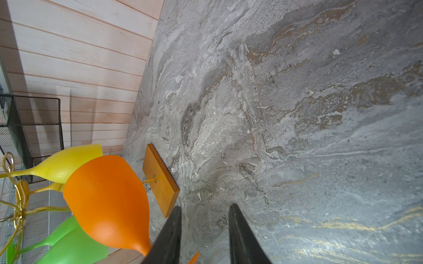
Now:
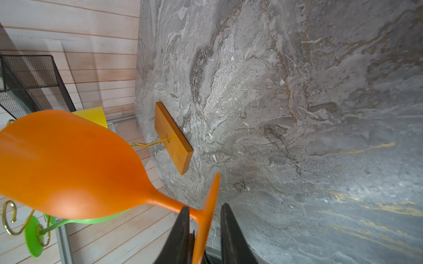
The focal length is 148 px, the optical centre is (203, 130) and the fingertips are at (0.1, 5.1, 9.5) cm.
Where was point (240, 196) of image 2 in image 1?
[223, 234]
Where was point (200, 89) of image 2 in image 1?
[189, 134]
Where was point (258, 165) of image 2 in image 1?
[236, 199]
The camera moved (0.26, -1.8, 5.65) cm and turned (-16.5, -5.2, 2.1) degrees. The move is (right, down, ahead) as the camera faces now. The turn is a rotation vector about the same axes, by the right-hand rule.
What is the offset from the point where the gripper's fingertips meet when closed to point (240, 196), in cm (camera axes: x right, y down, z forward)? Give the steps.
Same point in image 1: (223, 234)
Lens distortion: small, but non-square pixels can throw off triangulation
Depth by eye ≈ 30.6 cm
Right of the camera ≈ 7.8 cm
Down from the camera ≈ 12.9 cm
From the fingertips = (right, down, depth) − fingertips = (7.8, 12.9, 30.6) − (0.1, 5.1, 9.5) = (7.7, 7.8, 21.1) cm
If I closed now, would that point be between the fingertips? no
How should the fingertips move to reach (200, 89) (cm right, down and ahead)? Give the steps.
Same point in image 1: (189, 134)
Lens distortion: small
With the camera's turn undone = (189, 134) rotated by (16.5, 5.2, -2.1) degrees = (202, 91)
Parallax in x = 202 − 200 = 2 px, too small to triangulate
Depth by eye ≈ 32.3 cm
Right of the camera ≈ -0.6 cm
Down from the camera ≈ -8.4 cm
From the fingertips = (right, down, depth) − fingertips = (-0.6, -8.4, 32.3) − (0.1, 5.1, 9.5) = (-0.7, -13.5, 22.8) cm
If I closed now, would that point be between the fingertips? no
